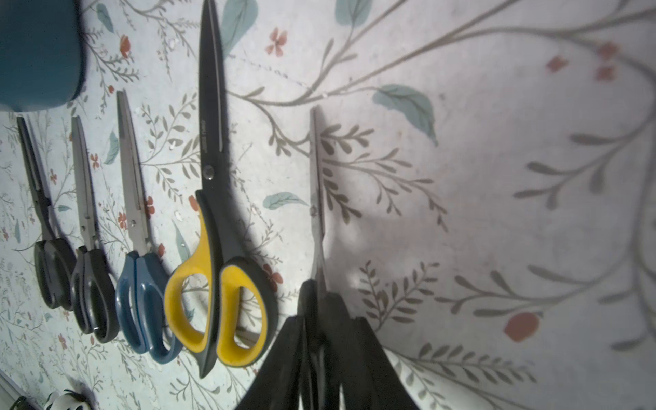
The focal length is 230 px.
Project the fingertip-to-yellow-and-black scissors located at <231, 272> vector onto the approach axis: how long is it? Report lengths in cm. Leave out the unit. 2.4
Am I, at my fingertips, closer than 32 cm to the dark blue scissors located at <144, 278>? yes
For the next grasp on the yellow-and-black scissors located at <231, 272>, shift left or shift right? left
